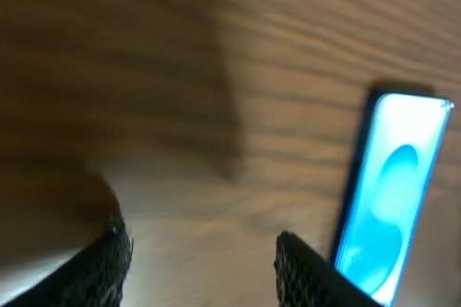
Would lining up on the phone seen at (407, 116) mean heading right? Answer yes or no. yes
How far is it, along the gripper's heading, from the fingertips to the phone seen at (407, 116)? Round it. 8 centimeters
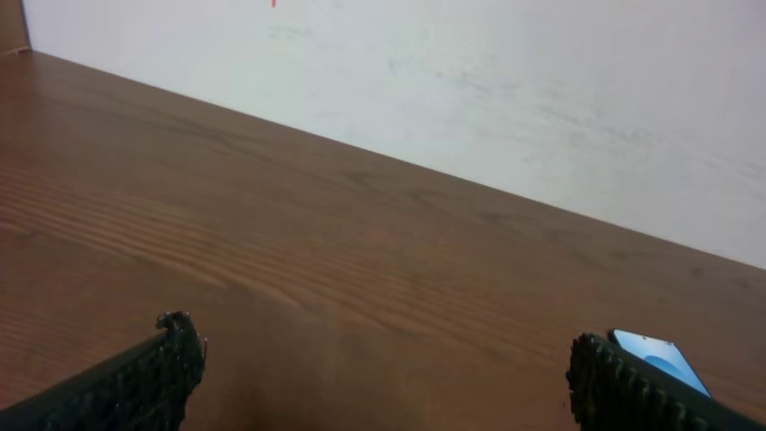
Would lining up on the phone seen at (655, 351) mean heading right? Answer yes or no. yes
How far is it, along the gripper's heading, from the fingertips to the phone seen at (655, 351)? Round it. 21 centimeters
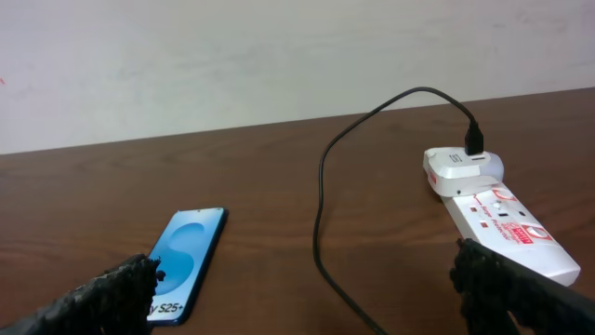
Would lining up on the white adapter seen at (495, 221) mean heading right? Answer yes or no. yes
How far is it, along the gripper's heading, from the fingertips to the white adapter seen at (495, 221)? Round it. 16 centimeters
